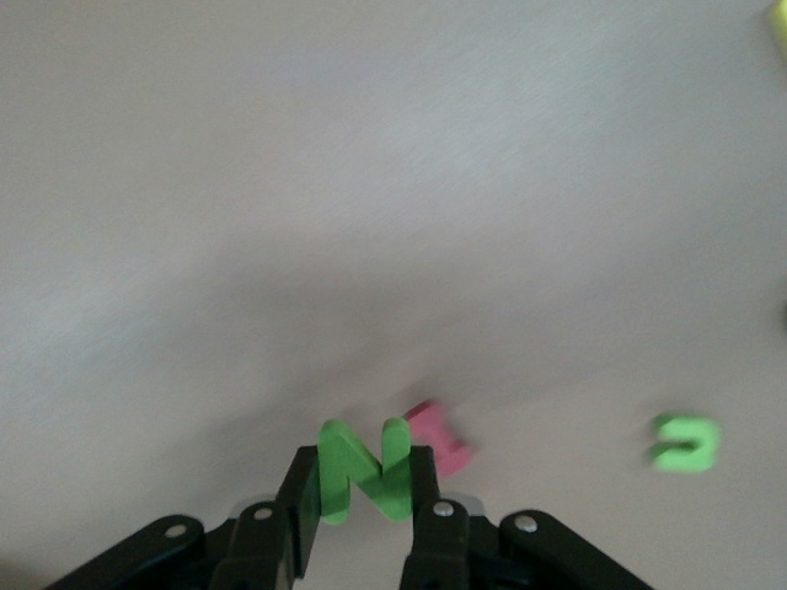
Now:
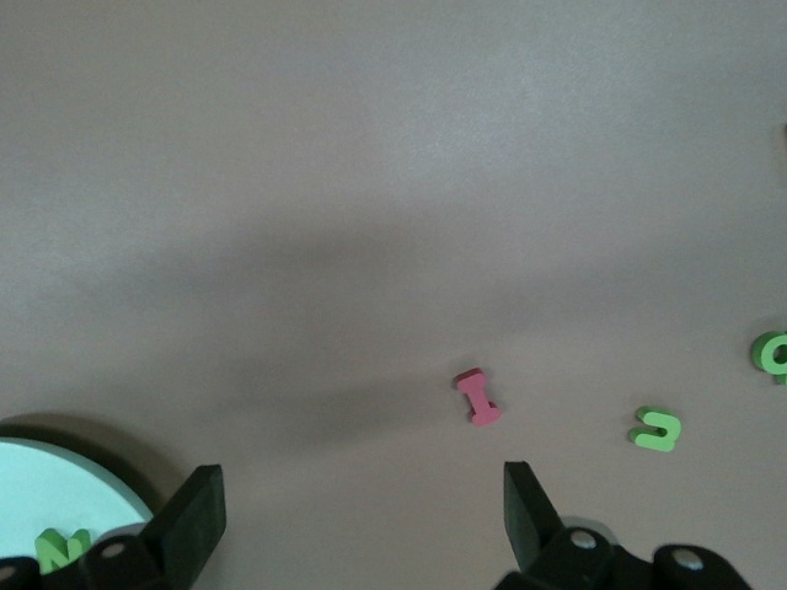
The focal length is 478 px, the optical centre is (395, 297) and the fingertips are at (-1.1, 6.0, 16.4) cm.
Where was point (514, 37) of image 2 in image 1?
out of view
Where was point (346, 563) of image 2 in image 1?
out of view
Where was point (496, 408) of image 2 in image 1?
[466, 447]
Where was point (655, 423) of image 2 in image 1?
[680, 435]
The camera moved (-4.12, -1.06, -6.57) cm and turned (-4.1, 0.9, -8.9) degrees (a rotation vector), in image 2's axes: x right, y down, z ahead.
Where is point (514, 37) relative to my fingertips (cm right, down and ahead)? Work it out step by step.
Same point in image 1: out of view, so can't triangulate
Estimated depth ~ 23.6 cm
Right of the camera ~ 5.9 cm
Down from the camera ~ -13.0 cm
From the fingertips = (right, down, depth) - fingertips = (5.9, -13.0, 23.6) - (-1.1, 6.0, 16.4) = (7.0, -19.0, 7.2) cm
Between the fingers? no
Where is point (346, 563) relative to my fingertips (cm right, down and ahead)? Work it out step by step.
Same point in image 1: out of view, so can't triangulate
Estimated depth ~ 31.4 cm
Right of the camera ~ -3.3 cm
Down from the camera ~ 17.7 cm
From the fingertips = (right, down, depth) - fingertips = (-3.3, 17.7, 31.4) - (-1.1, 6.0, 16.4) = (-2.2, 11.7, 15.0) cm
Between the fingers? no
